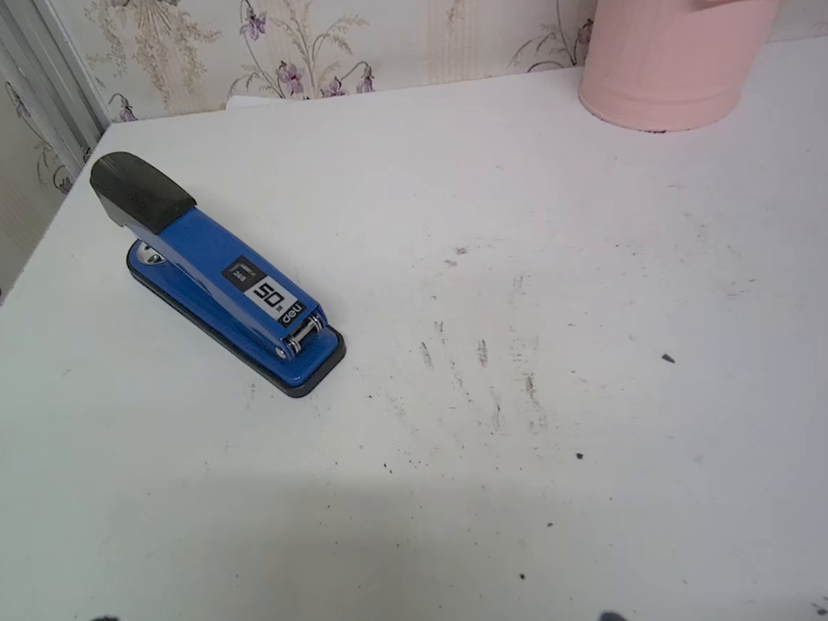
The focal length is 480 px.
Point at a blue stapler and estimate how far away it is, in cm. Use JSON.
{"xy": [198, 266], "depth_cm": 21.0}
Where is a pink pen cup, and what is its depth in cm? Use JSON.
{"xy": [687, 8], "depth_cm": 23.5}
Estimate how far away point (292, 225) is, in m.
0.288
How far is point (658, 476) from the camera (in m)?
0.174
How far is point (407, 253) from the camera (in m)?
0.260
